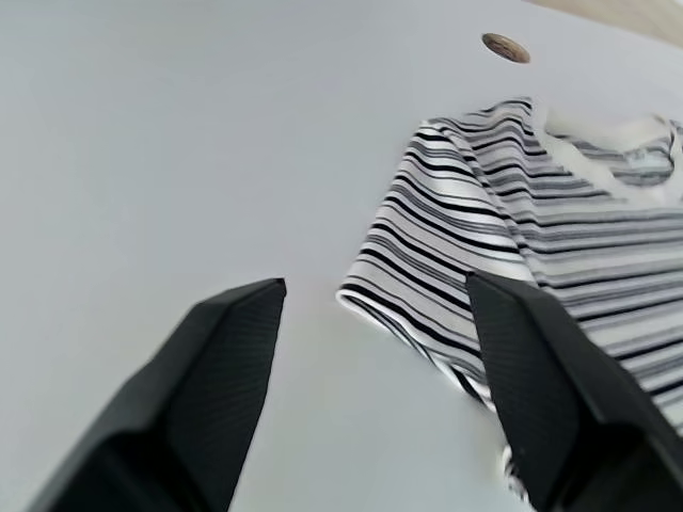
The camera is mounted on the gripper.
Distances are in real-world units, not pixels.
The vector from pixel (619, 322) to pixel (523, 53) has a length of 30.5 cm.
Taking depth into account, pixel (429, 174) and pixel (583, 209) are 12.1 cm apart.
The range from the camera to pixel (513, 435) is 7.3 cm.
